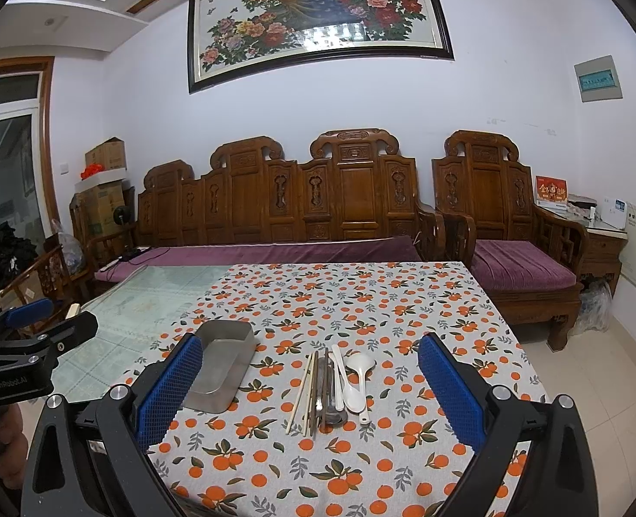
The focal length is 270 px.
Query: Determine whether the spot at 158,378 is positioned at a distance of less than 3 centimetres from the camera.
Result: No
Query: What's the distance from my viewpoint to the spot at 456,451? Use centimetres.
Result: About 25.9 centimetres
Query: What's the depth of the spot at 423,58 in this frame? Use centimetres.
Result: About 119.3 centimetres
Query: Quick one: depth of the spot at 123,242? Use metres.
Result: About 1.704 metres
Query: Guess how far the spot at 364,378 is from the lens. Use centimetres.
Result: About 41.6 centimetres
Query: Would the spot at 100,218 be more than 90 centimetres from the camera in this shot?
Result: Yes
